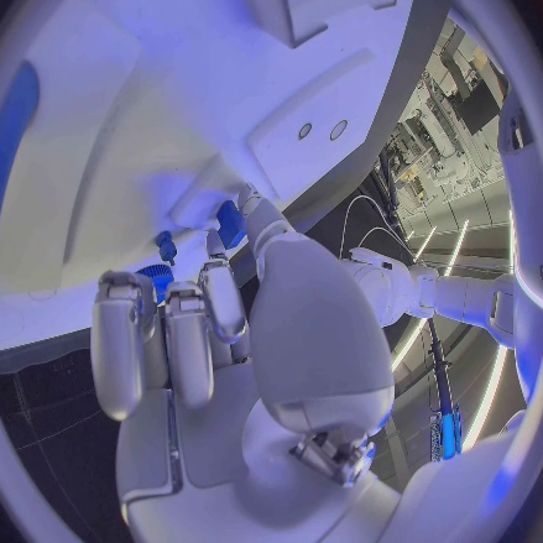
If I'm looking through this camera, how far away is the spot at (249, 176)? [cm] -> 12.5cm
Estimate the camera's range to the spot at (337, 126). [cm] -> 12.6cm
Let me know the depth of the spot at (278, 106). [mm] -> 84mm
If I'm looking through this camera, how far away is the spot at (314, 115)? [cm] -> 9.9cm
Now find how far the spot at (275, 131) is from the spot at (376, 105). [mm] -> 151mm
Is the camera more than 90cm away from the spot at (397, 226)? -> No
